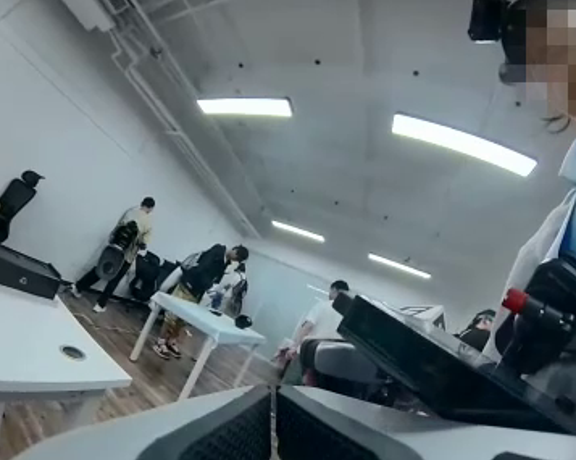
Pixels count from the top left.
In this image, the depth of the spot at pixel (155, 79) is roughly 3.02 m.
Seen from the camera, the spot at pixel (55, 265) lies at a depth of 2.47 m.
The spot at pixel (300, 192) is at a depth of 5.38 m.
The camera is separated from the spot at pixel (113, 354) by 1.74 m.
